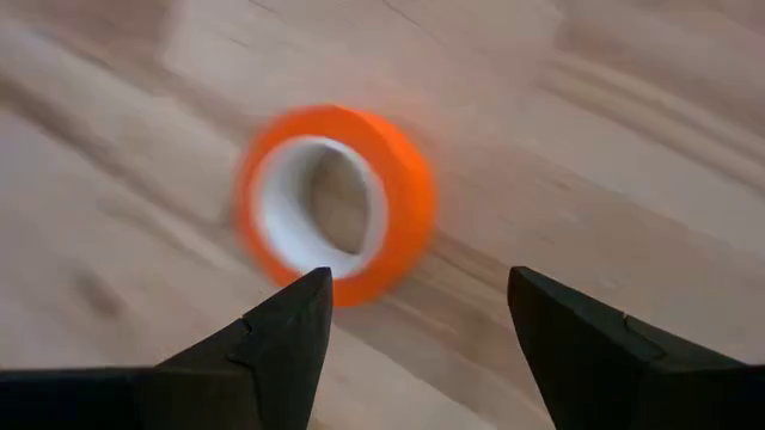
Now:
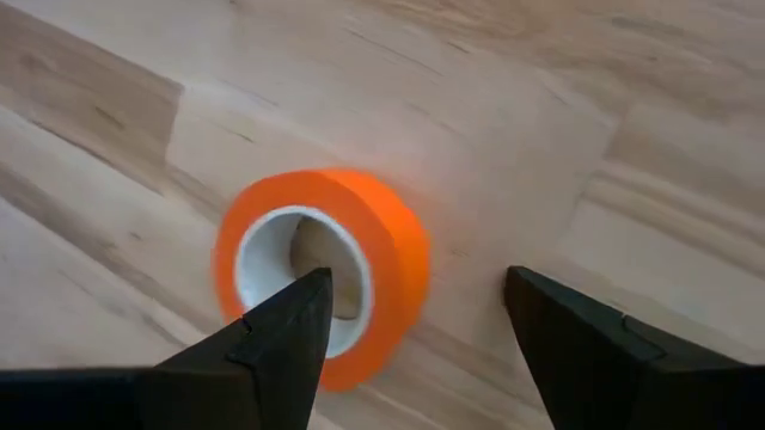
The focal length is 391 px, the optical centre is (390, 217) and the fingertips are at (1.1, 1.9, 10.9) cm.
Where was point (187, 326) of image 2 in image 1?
[193, 231]
